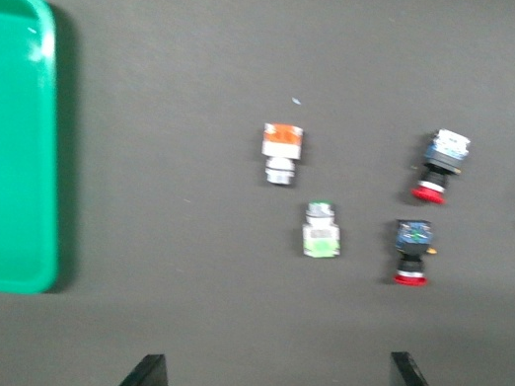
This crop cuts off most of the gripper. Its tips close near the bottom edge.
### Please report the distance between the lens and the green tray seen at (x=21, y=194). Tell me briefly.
About 0.447 m from the camera.

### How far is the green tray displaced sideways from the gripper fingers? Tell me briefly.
Close to 0.324 m left.

